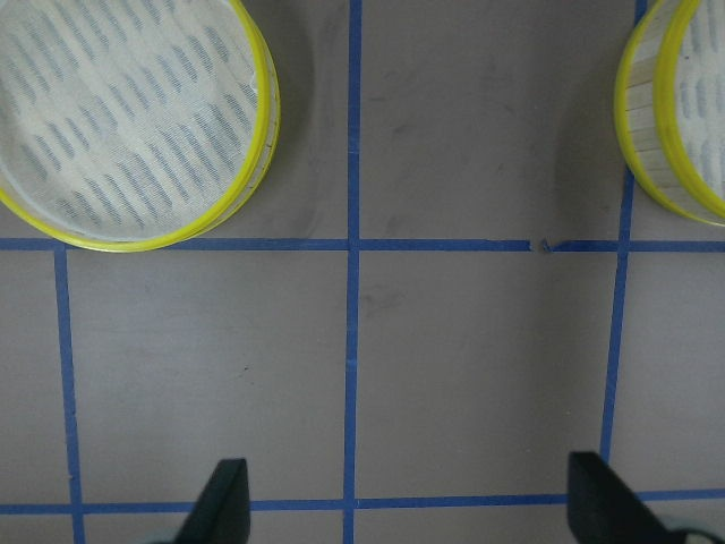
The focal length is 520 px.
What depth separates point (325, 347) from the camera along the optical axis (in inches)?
18.08

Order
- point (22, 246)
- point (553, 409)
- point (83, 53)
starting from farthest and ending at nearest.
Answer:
1. point (553, 409)
2. point (22, 246)
3. point (83, 53)

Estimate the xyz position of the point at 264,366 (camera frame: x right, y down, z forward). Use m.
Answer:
(-0.092, 0.086, 0.459)

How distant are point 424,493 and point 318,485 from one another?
9.8 cm

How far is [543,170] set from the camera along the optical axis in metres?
0.447

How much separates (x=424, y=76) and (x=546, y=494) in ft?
1.299

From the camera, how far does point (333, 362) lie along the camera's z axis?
462 millimetres

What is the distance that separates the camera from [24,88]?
0.386 metres

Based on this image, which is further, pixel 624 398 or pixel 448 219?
pixel 624 398

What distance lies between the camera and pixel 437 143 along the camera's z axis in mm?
438

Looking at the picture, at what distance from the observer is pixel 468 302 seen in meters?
0.460

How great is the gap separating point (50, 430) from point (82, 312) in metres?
0.112

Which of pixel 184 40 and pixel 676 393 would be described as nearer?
pixel 184 40

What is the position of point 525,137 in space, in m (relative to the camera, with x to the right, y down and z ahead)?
(0.131, -0.110, 0.441)

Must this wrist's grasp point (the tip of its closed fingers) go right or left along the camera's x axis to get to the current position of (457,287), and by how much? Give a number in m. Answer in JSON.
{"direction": "right", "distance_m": 0.066}

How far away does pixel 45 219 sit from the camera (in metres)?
0.383

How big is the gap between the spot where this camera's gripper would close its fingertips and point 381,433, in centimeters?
32.7

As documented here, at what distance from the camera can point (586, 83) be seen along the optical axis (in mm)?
437

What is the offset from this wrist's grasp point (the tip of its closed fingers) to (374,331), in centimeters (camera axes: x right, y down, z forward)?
(-0.6, -0.5, 30.0)

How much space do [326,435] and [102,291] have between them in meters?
0.230

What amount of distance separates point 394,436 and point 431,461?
4.2 cm

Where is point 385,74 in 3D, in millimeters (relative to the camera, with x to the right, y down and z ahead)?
(13, -159, 427)

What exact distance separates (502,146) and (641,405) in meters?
0.272

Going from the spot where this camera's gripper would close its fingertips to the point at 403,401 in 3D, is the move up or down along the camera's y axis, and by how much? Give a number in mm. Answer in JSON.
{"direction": "down", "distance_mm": 60}

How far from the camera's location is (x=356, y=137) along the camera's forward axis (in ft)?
1.423

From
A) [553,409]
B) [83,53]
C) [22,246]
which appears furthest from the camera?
[553,409]
